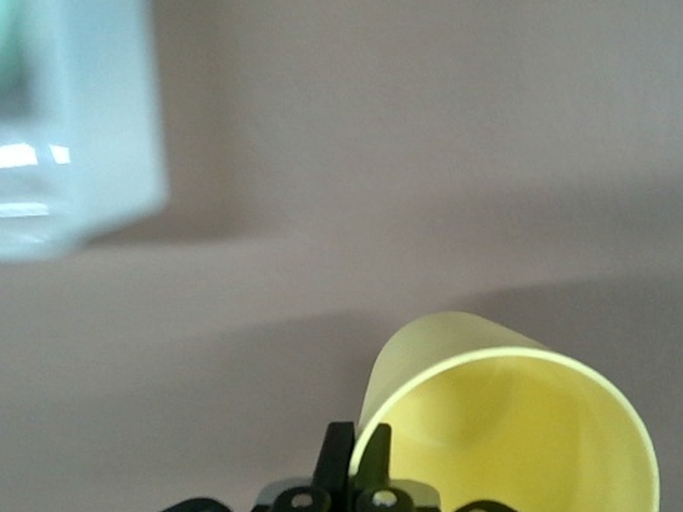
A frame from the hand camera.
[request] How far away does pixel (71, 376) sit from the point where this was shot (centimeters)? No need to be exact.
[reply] 29 centimeters
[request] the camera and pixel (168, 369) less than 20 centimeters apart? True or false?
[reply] false
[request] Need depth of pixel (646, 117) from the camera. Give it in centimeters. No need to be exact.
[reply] 26 centimeters
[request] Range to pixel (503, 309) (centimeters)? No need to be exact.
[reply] 27 centimeters
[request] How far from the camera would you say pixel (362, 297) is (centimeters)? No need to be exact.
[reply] 28 centimeters
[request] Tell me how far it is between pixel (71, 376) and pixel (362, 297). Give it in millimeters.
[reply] 148 millimeters
